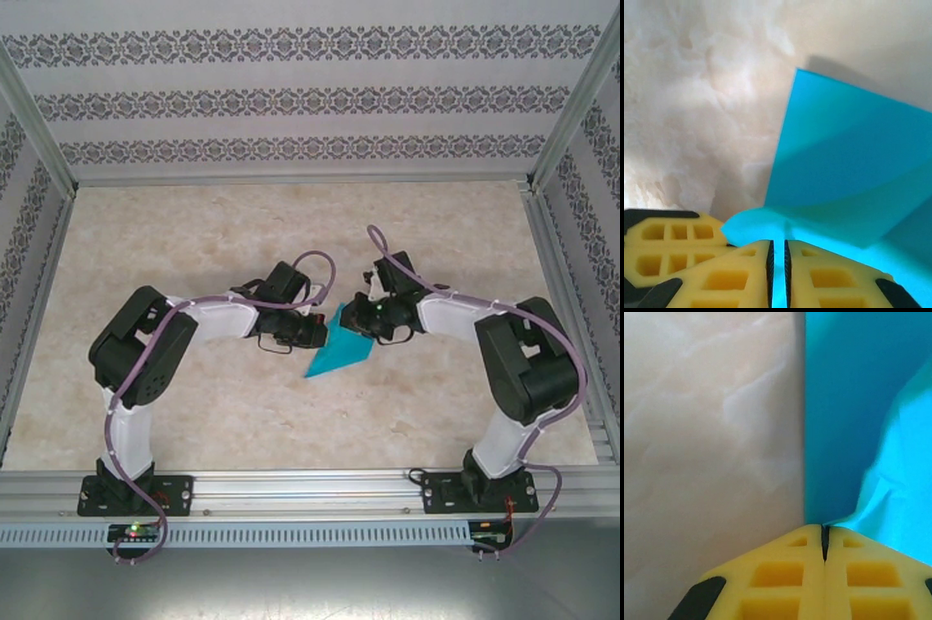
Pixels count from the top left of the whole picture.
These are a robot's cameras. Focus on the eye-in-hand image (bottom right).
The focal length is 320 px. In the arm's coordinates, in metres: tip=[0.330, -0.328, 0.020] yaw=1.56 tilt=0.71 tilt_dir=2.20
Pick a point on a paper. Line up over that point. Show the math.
Paper: at (844, 350)
Going straight down, the gripper lands at: (818, 539)
Offset right in the image: about 0.006 m
Offset up in the image: about 0.057 m
Image right, in the arm's axes = (cos(yaw), sin(yaw)) = (cos(1.56), sin(1.56)) = (0.011, 1.000)
Image up, in the arm's axes = (-sin(yaw), cos(yaw)) = (-1.000, 0.011)
Move = offset right * image right + offset up * image up = 0.006 * (0.011, 1.000) + 0.057 * (-1.000, 0.011) = (-0.057, 0.007) m
Target = tip + move = (0.330, -0.328) + (-0.057, 0.007) = (0.273, -0.321) m
Distance to move = sqrt((-0.057)^2 + 0.007^2) = 0.057 m
Lined up already (within 0.02 m)? 0.057 >= 0.02, so no
